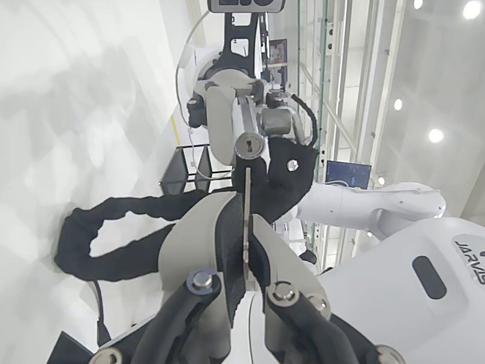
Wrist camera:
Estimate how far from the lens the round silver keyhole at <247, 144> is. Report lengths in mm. 164
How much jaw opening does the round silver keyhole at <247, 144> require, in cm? 1.7
